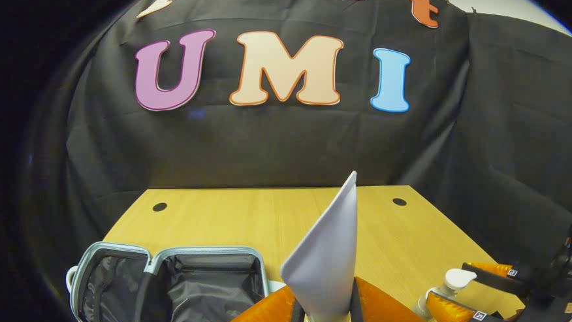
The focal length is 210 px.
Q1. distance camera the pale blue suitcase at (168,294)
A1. 27.5 cm.

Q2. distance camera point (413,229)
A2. 47.1 cm.

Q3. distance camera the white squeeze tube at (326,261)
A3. 7.3 cm.

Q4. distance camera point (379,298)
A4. 8.3 cm.

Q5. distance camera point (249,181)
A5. 72.9 cm.

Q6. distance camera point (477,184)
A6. 66.6 cm.

